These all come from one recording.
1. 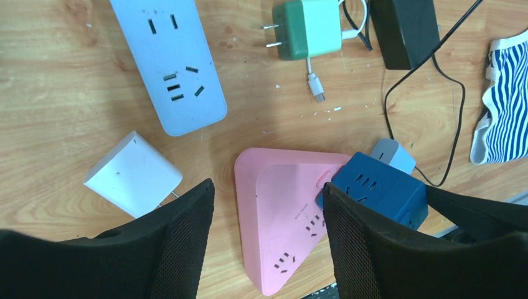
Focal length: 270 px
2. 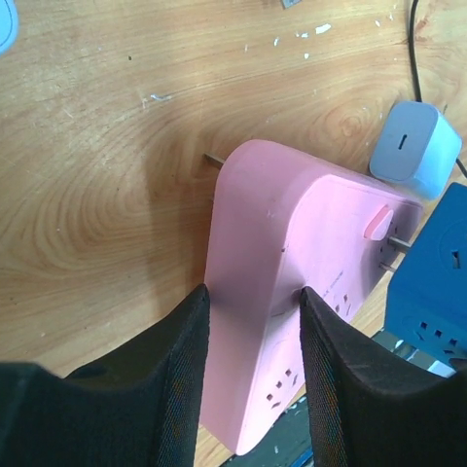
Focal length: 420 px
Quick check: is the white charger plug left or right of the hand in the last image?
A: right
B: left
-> A
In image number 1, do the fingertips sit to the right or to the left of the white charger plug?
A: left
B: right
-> B
